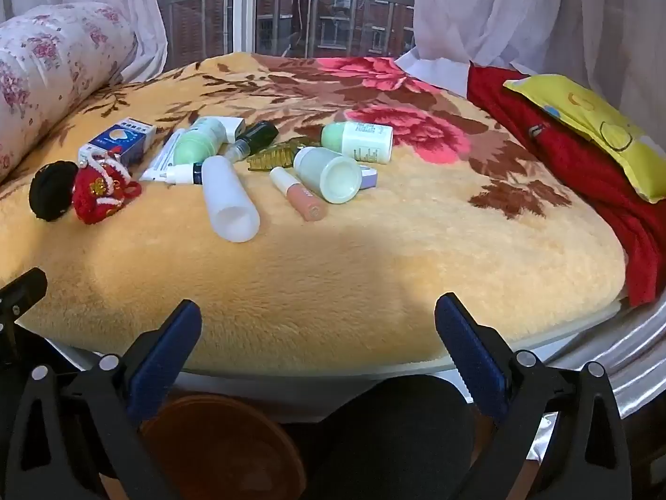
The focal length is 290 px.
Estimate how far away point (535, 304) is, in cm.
16.2
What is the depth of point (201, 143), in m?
0.284
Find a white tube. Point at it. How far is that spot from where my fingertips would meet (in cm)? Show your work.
Where the fingertips would meet: at (320, 299), depth ≈ 12.9 cm
White tube: at (233, 215), depth ≈ 16.5 cm
Forward = object depth - fingertip depth = 16.5 - 12.9 = 3.6 cm
Right of the fingertips ≈ -5.1 cm
Down from the fingertips ≈ -3.9 cm
Straight-line distance = sqrt(forward^2 + right^2 + down^2) = sqrt(3.6^2 + (-5.1)^2 + (-3.9)^2) = 7.4 cm
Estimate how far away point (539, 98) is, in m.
0.400
